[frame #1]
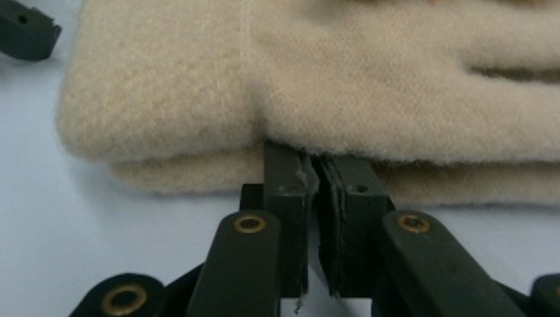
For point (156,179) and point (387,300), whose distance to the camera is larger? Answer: point (156,179)
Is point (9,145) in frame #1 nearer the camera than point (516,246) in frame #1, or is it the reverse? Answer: point (516,246) in frame #1
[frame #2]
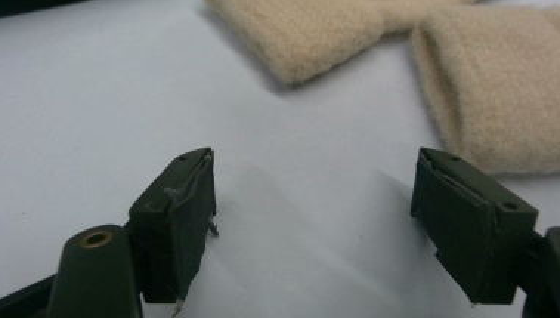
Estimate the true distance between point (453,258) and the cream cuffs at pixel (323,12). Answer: 104 mm
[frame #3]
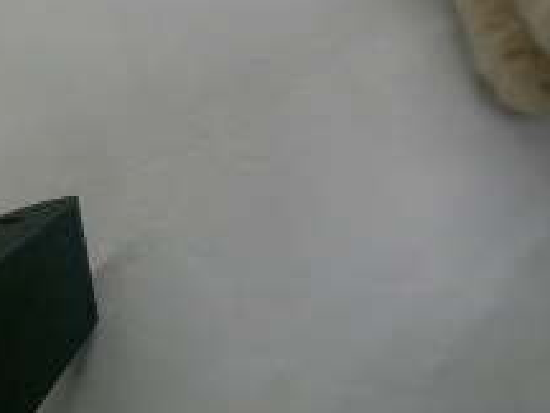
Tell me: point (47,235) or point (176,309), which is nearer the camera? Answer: point (47,235)
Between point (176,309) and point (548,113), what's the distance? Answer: 85 mm
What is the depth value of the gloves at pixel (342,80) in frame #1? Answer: 87 mm
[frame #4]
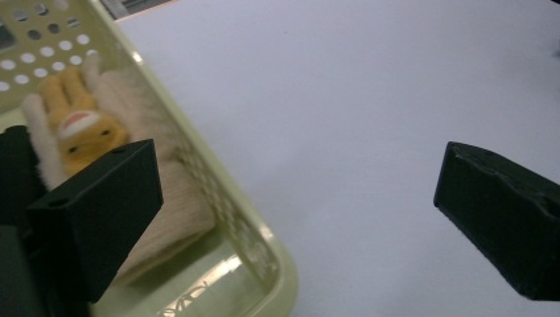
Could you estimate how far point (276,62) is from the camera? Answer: 307 mm
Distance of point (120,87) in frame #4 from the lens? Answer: 217 mm
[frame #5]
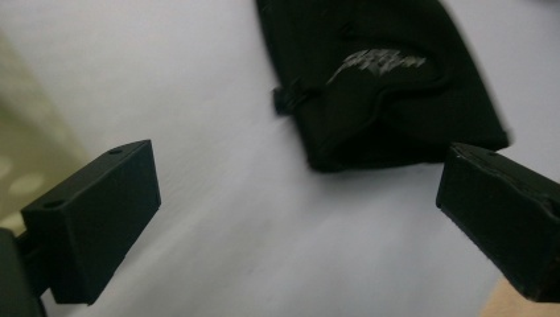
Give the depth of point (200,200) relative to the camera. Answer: 139 mm
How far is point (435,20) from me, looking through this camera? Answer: 144 mm
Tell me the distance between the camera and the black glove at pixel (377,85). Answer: 124 mm
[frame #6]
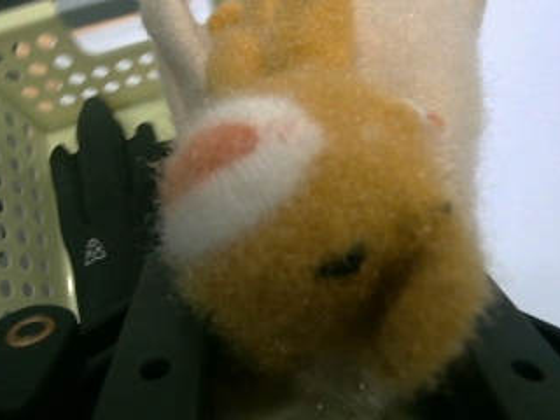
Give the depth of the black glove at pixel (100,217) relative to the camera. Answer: 204 mm
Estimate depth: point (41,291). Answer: 206 mm
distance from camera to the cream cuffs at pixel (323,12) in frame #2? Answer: 131 mm
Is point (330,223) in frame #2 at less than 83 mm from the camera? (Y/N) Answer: N
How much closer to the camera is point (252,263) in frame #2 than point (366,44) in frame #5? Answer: 37 mm
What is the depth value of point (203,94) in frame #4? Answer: 277 mm
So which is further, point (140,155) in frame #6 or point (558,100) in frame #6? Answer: point (558,100) in frame #6
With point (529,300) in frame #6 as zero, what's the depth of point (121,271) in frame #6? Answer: -33 mm
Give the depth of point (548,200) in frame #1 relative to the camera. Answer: 94 mm
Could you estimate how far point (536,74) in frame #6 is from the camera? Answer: 266 mm
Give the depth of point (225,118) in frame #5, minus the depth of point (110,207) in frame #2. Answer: 49 mm
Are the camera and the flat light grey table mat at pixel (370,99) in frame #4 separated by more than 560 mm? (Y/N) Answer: N
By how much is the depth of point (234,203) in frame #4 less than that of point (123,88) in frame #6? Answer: 108 mm
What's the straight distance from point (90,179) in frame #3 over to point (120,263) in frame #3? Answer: 20 mm
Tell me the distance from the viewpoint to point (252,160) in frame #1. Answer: 98 mm
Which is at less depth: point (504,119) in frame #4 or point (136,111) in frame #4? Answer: point (136,111) in frame #4
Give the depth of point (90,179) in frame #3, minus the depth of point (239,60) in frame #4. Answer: -194 mm
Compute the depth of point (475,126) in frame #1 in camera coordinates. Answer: 82 mm
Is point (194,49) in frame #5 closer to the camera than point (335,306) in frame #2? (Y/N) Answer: N
